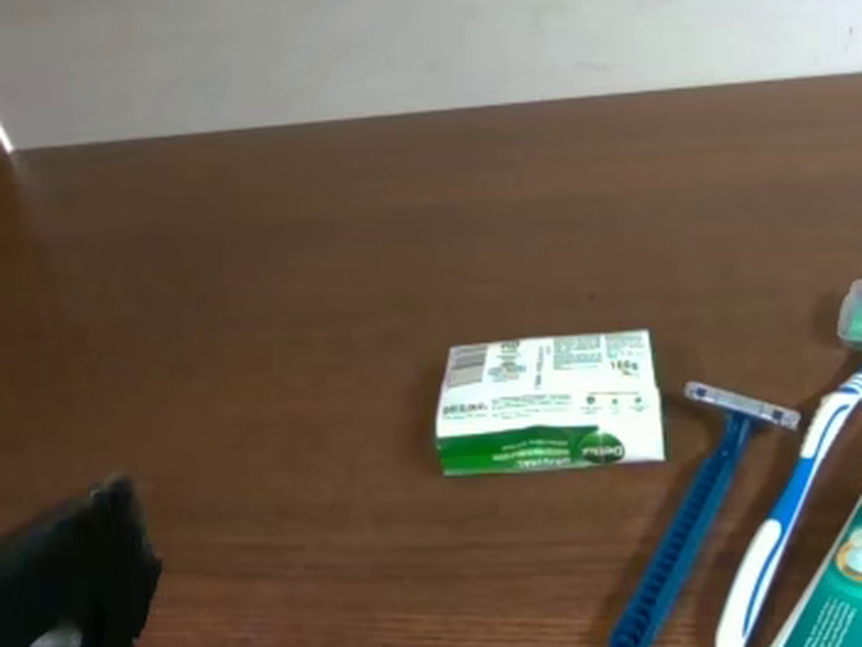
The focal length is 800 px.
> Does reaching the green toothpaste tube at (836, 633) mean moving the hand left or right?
right
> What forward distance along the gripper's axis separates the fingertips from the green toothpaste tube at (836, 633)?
0.082 m
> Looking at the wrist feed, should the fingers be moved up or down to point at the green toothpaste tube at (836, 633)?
down
